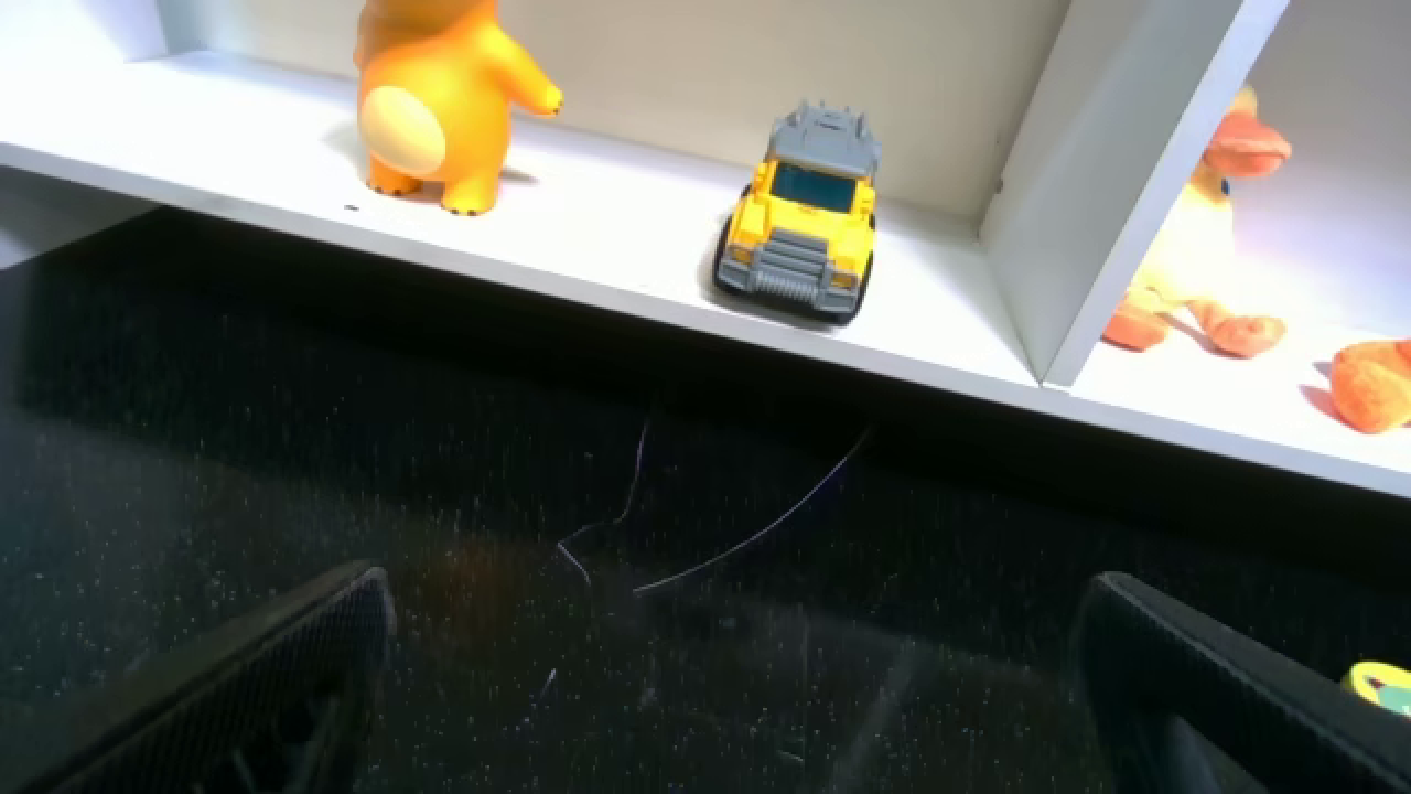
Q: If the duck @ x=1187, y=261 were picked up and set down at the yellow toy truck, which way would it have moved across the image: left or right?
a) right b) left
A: b
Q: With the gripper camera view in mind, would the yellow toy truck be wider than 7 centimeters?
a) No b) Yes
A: a
